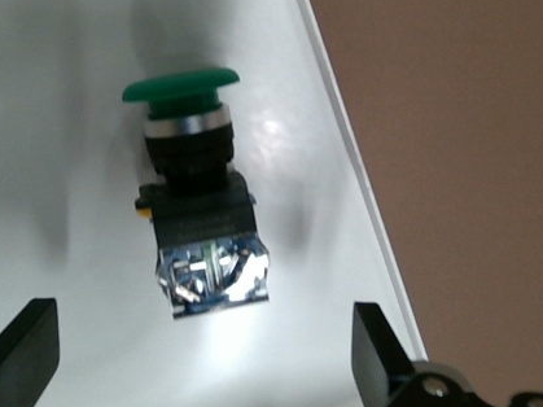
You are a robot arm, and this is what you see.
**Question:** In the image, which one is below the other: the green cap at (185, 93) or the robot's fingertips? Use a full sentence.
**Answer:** In the image, the robot's fingertips are below the green cap at (185, 93).

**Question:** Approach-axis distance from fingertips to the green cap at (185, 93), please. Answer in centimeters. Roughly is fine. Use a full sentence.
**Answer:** Ignoring sideways offset, the green cap at (185, 93) is ahead of the fingertips along the tool axis by 1 cm.

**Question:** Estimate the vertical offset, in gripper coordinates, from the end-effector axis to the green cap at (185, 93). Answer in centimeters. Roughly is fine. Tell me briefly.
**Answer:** You'd move 7 cm up.

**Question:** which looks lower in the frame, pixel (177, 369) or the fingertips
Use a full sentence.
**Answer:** Pixel (177, 369) is lower in the frame.

